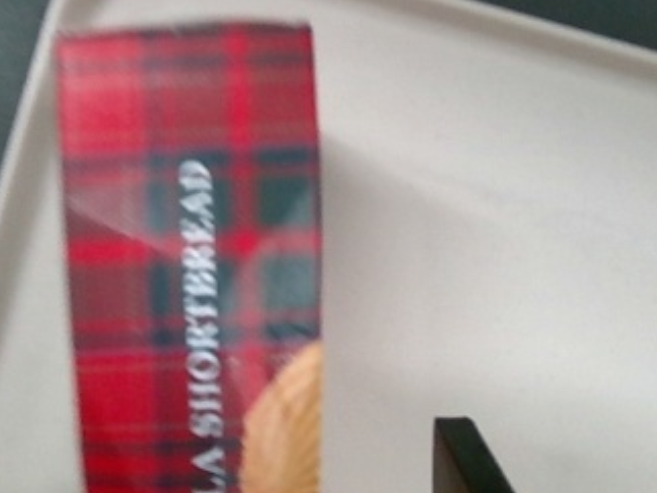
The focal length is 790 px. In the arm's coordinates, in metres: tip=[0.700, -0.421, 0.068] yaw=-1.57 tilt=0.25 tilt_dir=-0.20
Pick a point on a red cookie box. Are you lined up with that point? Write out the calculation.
Red cookie box: pixel (190, 345)
Where the gripper would land: (197, 424)
Offset right in the picture ≈ 0.000 m
Offset up in the picture ≈ 0.022 m
Picture right, in the arm's axes = (cos(yaw), sin(yaw)) = (cos(-1.57), sin(-1.57)) = (0.001, -1.000)
Picture up, in the arm's axes = (-sin(yaw), cos(yaw)) = (1.000, 0.001)
Move = offset right × picture right + offset up × picture up = 0.000 × (0.001, -1.000) + 0.022 × (1.000, 0.001) = (0.022, 0.000) m
Goal = tip + move = (0.700, -0.421) + (0.022, 0.000) = (0.722, -0.421) m
Length of the move = √(0.022² + 0.000²) = 0.022 m
Lined up (within 0.02 m)? 0.022 ≥ 0.02, so no
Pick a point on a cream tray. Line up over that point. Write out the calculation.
Cream tray: pixel (619, 282)
Where the gripper would land: (197, 424)
Offset right in the picture ≈ 0.120 m
Offset up in the picture ≈ 0.024 m
Picture right, in the arm's axes = (cos(yaw), sin(yaw)) = (cos(-1.57), sin(-1.57)) = (0.001, -1.000)
Picture up, in the arm's axes = (-sin(yaw), cos(yaw)) = (1.000, 0.001)
Move = offset right × picture right + offset up × picture up = 0.120 × (0.001, -1.000) + 0.024 × (1.000, 0.001) = (0.024, -0.120) m
Goal = tip + move = (0.700, -0.421) + (0.024, -0.120) = (0.724, -0.541) m
Length of the move = √(0.024² + (-0.120)²) = 0.122 m
Already lined up (within 0.02 m)? 0.122 ≥ 0.02, so no
